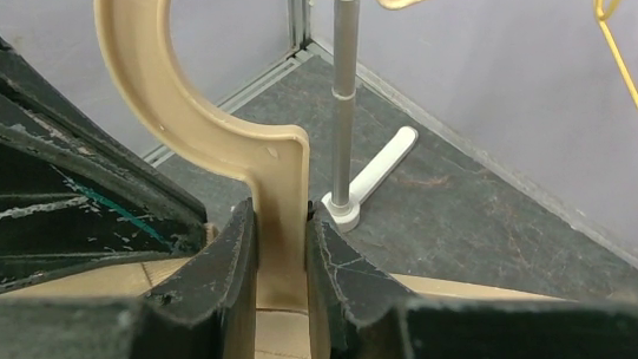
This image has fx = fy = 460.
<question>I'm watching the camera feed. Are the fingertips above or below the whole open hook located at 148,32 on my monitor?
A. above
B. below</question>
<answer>B</answer>
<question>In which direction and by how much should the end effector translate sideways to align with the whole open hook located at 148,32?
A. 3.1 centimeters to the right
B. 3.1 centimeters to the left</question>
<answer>B</answer>
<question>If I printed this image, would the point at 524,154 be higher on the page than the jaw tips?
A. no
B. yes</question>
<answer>B</answer>
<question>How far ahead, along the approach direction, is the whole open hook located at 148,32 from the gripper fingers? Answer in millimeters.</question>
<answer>9 millimeters</answer>
